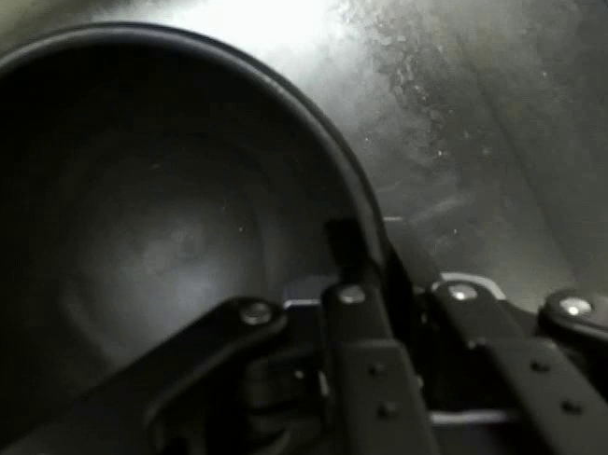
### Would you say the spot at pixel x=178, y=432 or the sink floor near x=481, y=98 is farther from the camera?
the sink floor near x=481, y=98

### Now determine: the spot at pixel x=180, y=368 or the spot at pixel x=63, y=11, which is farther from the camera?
the spot at pixel x=63, y=11

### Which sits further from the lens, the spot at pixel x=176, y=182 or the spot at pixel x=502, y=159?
the spot at pixel x=502, y=159

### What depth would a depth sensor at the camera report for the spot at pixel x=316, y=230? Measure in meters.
roughly 0.187 m

